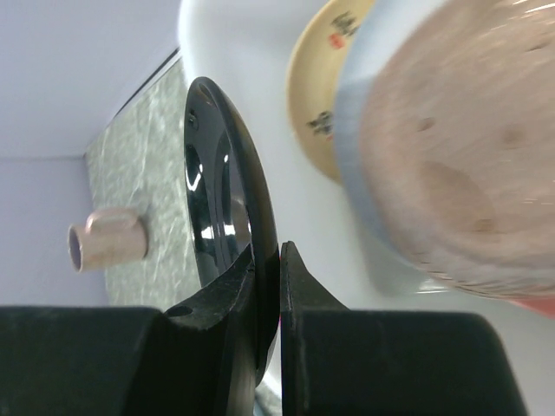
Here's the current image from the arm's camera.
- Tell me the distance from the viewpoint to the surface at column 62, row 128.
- 0.728 metres
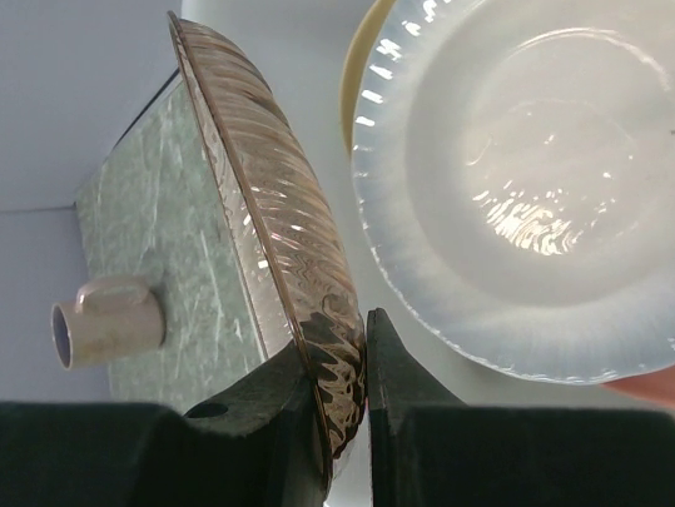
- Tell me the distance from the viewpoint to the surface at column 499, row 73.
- 0.203 metres
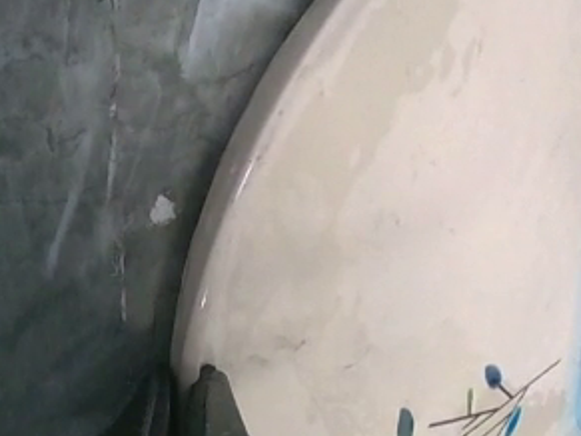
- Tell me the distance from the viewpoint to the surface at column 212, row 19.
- 0.133 metres
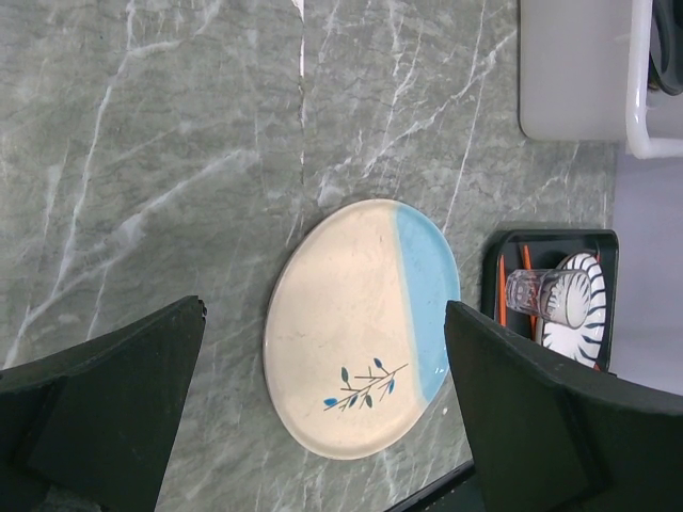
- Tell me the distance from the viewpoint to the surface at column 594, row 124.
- 0.394 metres
